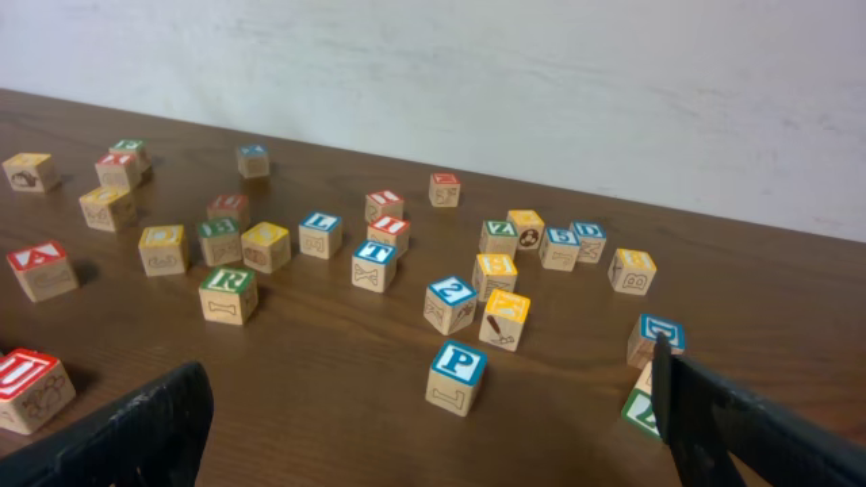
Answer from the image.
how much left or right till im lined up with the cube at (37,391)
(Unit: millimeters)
214 millimeters left
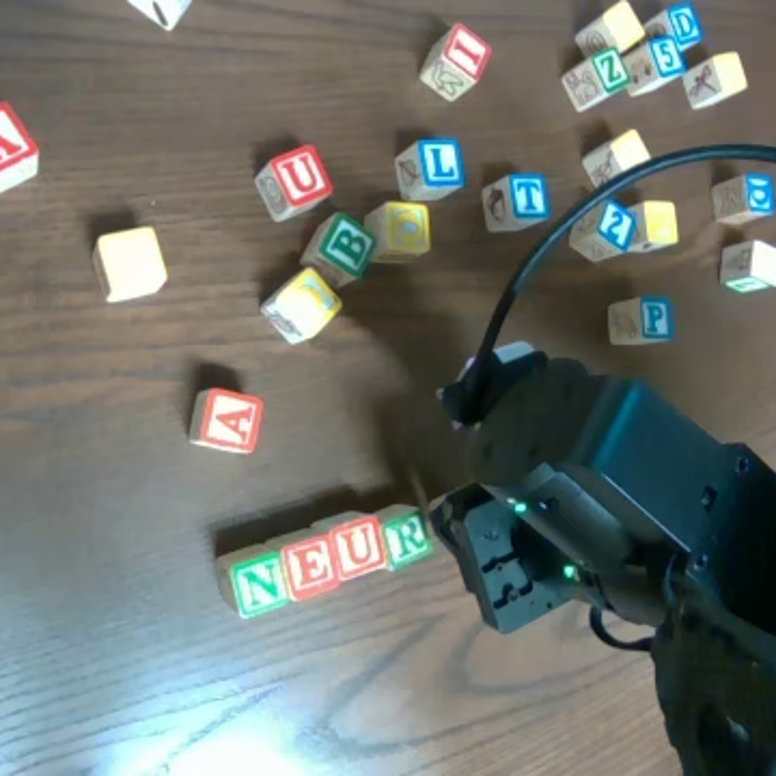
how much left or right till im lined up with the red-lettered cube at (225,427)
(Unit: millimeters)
44 millimeters left
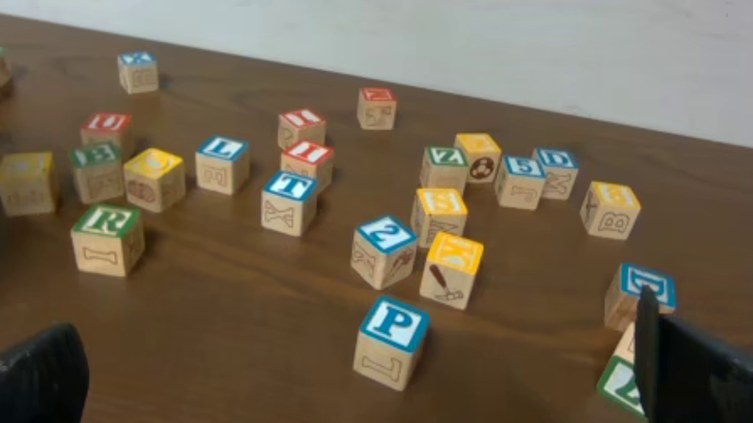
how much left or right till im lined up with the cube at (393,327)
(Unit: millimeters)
17 millimeters right
